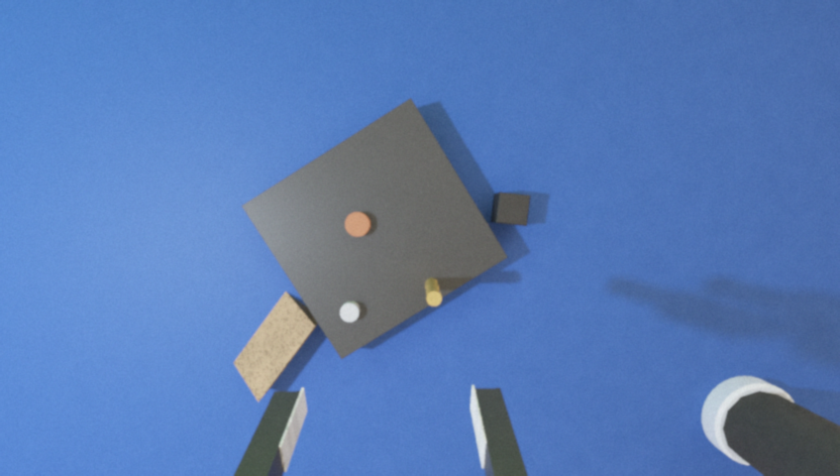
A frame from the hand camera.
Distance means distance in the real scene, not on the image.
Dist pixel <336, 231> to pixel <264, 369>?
Approximately 165 millimeters.
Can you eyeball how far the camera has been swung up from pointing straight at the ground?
Approximately 4°.
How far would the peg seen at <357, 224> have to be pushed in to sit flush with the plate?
Approximately 8 millimeters.
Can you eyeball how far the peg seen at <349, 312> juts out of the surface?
Approximately 9 millimeters.
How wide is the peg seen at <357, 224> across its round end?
Approximately 23 millimeters.
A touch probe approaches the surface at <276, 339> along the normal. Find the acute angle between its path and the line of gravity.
Approximately 29°.
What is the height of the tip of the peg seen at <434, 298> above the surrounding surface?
Approximately 61 millimeters.
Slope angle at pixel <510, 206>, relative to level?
Approximately 0°.
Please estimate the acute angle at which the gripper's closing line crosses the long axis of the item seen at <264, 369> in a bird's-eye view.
Approximately 53°.
